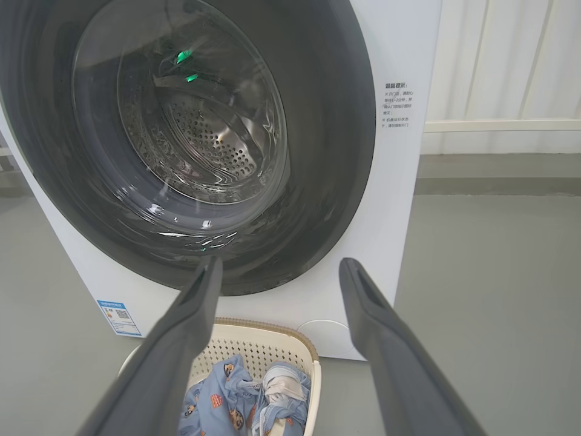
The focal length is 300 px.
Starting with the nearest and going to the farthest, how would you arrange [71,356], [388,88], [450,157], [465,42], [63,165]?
1. [388,88]
2. [63,165]
3. [71,356]
4. [465,42]
5. [450,157]

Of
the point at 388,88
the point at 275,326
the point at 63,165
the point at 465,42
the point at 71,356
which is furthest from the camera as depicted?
the point at 465,42

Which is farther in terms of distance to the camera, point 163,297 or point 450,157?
point 450,157

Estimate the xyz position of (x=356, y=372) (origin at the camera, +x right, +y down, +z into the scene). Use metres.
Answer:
(0.120, 0.283, 0.552)

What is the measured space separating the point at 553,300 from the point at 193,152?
799 mm

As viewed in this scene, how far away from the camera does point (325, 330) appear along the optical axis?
20.45 inches

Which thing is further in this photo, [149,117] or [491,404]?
[491,404]

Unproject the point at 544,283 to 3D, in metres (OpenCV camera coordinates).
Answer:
(0.588, 0.152, 0.711)

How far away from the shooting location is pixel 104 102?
15.06 inches

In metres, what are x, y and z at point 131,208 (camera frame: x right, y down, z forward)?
(-0.241, -0.015, 0.435)

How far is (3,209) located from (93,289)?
1.102 meters

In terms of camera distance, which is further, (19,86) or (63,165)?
(63,165)

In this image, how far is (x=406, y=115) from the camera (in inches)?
12.58

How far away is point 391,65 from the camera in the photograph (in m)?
0.296

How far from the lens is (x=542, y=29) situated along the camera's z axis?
3.058 ft

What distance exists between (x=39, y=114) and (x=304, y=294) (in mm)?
449

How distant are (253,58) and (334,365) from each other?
0.529m

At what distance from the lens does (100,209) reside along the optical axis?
0.422 meters

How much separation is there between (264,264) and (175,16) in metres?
0.307

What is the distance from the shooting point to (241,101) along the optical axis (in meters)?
0.364

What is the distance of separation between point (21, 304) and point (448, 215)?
1274 millimetres

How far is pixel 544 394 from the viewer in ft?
1.633

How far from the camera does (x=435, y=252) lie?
834 millimetres
